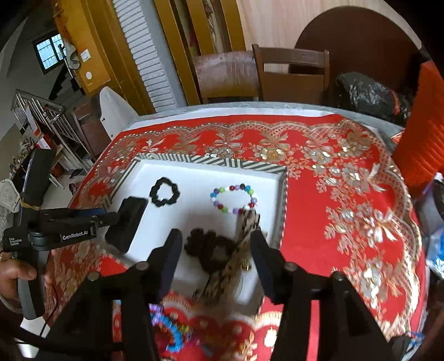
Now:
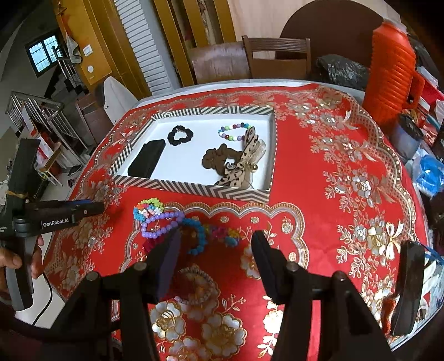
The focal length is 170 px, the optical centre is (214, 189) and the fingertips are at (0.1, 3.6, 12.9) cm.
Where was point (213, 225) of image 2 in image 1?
[192, 329]
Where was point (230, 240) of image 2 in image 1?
[207, 348]
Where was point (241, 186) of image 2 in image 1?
[225, 298]
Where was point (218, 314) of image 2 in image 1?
out of view
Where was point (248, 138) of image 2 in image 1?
[246, 226]
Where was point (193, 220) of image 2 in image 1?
[171, 317]
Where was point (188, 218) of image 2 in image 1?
[166, 315]
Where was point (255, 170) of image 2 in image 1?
[248, 271]
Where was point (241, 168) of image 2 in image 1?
[229, 274]
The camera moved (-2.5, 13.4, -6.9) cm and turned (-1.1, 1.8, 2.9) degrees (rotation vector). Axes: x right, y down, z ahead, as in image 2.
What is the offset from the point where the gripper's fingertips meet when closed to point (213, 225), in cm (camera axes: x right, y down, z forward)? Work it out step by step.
Same point in image 1: (192, 329)
Lens distortion: too large to triangulate
Depth ≈ 24.5 cm
Right of the camera = (x − centre x) × depth ÷ focal length = (213 − 214) × 24.5 ÷ 170 = -0.1 cm
Down from the camera = (y − centre y) × depth ÷ focal length = (225 − 189) × 24.5 ÷ 170 = 5.2 cm
From the fingertips = (right, down, depth) − fingertips = (-0.1, 5.2, 24.5) − (0.1, 3.6, 12.9) = (-0.2, 1.6, 11.6) cm
Between the fingers? no
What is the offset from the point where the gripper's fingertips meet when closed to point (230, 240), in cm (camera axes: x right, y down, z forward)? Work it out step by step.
Same point in image 1: (207, 348)
Lens distortion: too large to triangulate
Depth ≈ 22.1 cm
Right of the camera ≈ 2.1 cm
Down from the camera ≈ 6.8 cm
From the fingertips = (right, down, depth) − fingertips = (2.1, 6.8, 22.1) − (0.1, 3.6, 12.9) = (2.0, 3.2, 9.2) cm
Between the fingers? no
